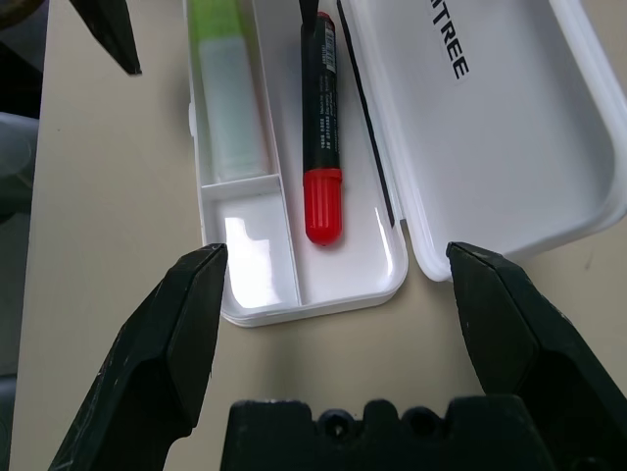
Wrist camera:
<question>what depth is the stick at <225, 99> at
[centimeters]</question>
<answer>19.4 cm</answer>
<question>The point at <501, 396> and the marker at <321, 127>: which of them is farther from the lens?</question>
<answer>the marker at <321, 127></answer>
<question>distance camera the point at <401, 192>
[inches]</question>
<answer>6.6 in</answer>
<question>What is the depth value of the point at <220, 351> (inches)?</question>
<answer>6.4 in</answer>
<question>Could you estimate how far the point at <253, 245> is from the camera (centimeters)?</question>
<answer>17.5 cm</answer>
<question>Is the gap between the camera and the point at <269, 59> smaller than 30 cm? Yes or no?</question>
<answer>yes</answer>
